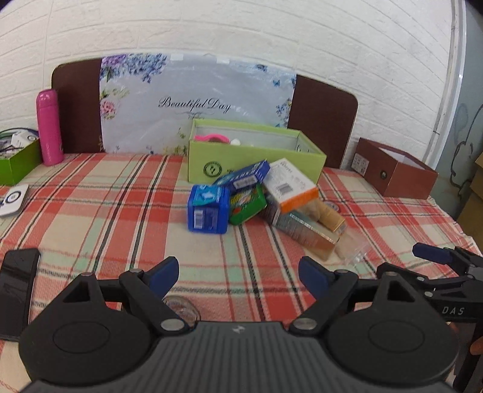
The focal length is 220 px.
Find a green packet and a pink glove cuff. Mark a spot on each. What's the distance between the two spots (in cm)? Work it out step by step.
Green packet: at (247, 204), depth ≈ 33.1 cm
Pink glove cuff: at (211, 138), depth ≈ 38.2 cm
Gap in the image plane ≈ 13.1 cm
Depth gap = 38.2 − 33.1 = 5.1 cm
Straight-line distance = √(gap in the image plane² + depth gap²) = √(13.1² + 5.1²) = 14.1 cm
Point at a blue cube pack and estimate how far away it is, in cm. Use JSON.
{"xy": [208, 209], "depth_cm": 29.8}
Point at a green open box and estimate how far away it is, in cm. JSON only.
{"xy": [241, 154], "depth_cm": 40.4}
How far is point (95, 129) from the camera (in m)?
0.469
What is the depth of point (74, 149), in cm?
48.1
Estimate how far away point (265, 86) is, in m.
0.483
